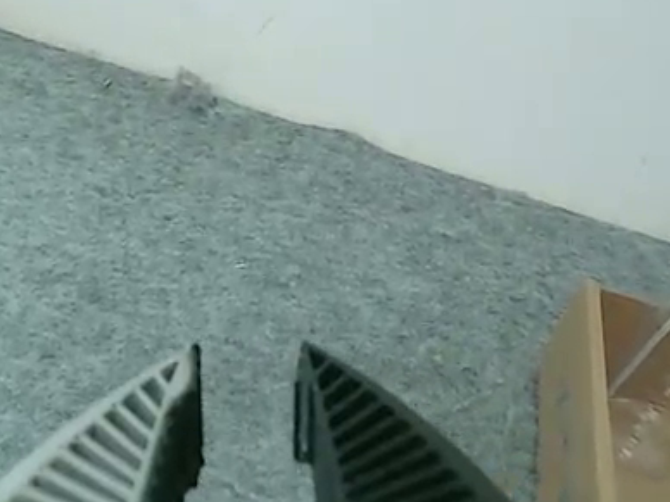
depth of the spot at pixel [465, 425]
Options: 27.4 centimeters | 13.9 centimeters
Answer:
27.4 centimeters
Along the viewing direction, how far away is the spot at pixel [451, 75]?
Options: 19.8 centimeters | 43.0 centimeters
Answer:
43.0 centimeters
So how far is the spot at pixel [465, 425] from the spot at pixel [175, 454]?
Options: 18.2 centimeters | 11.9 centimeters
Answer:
18.2 centimeters
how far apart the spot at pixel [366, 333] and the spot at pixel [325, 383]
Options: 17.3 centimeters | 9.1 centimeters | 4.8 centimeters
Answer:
17.3 centimeters
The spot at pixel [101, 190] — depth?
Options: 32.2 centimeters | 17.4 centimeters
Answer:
32.2 centimeters
